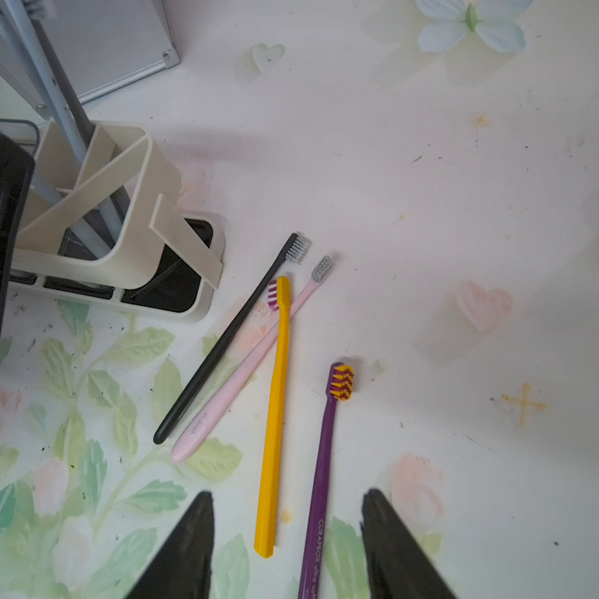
Are the gripper fingertips closer than 8 inches to the toothbrush holder near x=149, y=197?

Yep

